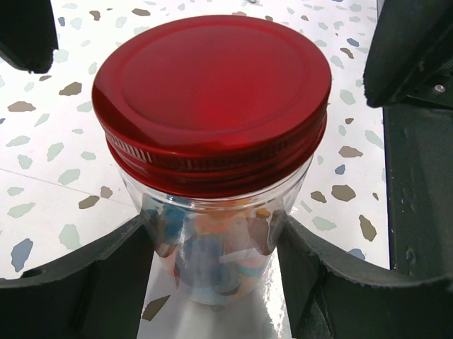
How far do the arm's fingertips sit from the red lid at (209, 104)? Say it as you would aloud. Ninety-three millimetres
